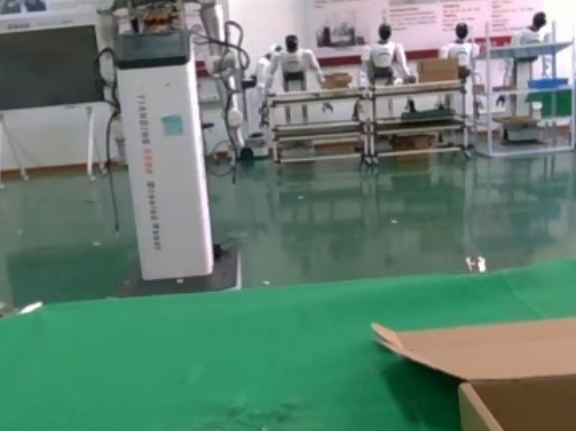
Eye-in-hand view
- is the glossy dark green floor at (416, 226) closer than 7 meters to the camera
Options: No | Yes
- Yes
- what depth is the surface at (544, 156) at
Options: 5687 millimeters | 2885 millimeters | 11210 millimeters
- 5687 millimeters
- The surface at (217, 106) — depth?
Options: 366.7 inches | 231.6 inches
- 231.6 inches
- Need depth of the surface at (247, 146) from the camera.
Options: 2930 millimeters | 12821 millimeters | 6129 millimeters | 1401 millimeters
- 6129 millimeters
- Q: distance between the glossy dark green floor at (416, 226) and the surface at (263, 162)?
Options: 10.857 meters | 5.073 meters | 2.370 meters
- 2.370 meters
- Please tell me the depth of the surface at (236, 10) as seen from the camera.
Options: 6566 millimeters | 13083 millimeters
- 6566 millimeters
